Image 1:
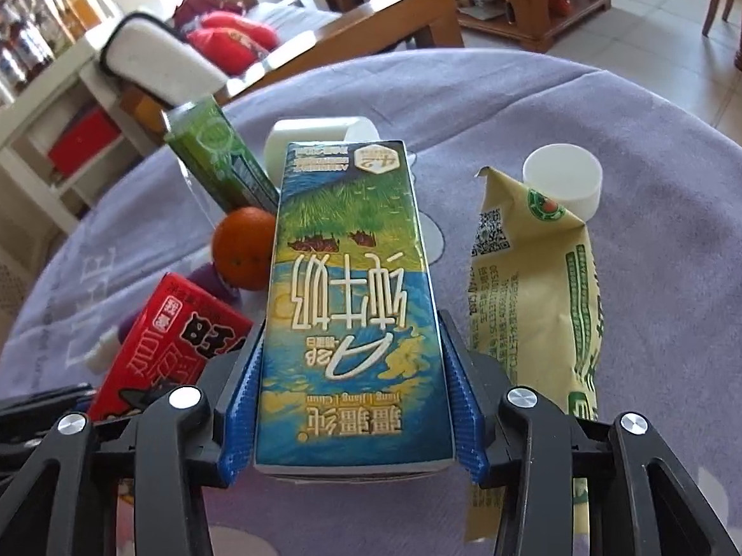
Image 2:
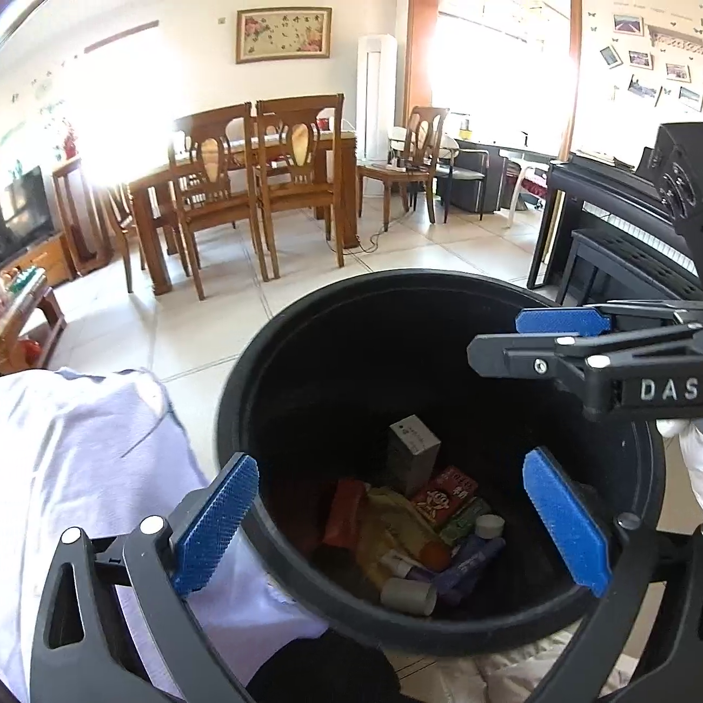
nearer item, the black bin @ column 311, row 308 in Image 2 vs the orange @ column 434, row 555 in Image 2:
The black bin.
